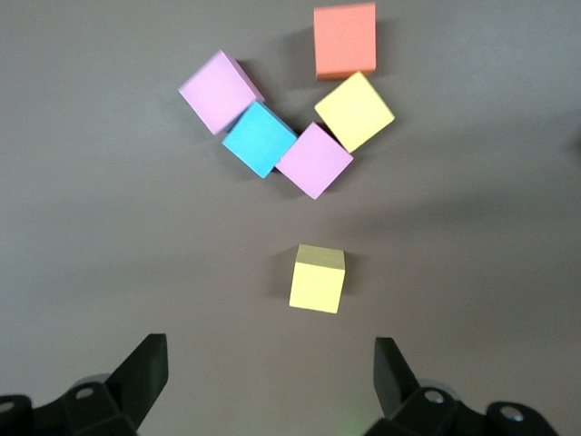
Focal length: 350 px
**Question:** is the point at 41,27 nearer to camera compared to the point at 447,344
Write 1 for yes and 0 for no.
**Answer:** 1

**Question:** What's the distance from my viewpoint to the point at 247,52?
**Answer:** About 417 mm.

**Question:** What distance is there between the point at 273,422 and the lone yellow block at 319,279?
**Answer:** About 301 mm.

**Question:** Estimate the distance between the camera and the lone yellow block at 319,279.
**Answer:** About 423 mm.

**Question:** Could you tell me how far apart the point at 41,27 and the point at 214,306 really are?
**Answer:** About 416 mm.

